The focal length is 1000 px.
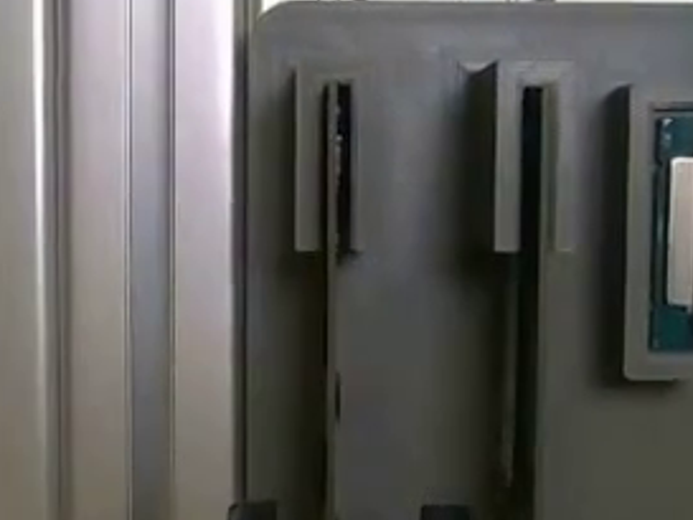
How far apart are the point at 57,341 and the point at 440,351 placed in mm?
81

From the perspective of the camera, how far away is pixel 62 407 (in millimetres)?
211

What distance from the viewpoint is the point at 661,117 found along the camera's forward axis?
198 mm

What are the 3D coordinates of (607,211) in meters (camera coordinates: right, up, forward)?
(0.052, 0.010, 0.206)

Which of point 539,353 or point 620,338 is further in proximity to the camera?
point 620,338

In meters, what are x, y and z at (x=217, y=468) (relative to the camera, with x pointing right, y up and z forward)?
(-0.028, -0.044, 0.212)

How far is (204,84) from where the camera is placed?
208mm

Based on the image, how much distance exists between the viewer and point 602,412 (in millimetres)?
210

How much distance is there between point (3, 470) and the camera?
20.9 cm

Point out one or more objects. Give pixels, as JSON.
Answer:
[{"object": "ram", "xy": [336, 295]}]

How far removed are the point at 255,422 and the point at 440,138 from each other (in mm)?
70

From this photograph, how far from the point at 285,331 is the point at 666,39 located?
9.8 centimetres

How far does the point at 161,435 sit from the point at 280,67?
0.082 meters

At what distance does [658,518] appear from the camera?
212mm

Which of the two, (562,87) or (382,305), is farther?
(382,305)

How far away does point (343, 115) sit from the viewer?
0.182 metres

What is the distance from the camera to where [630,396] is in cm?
21.0
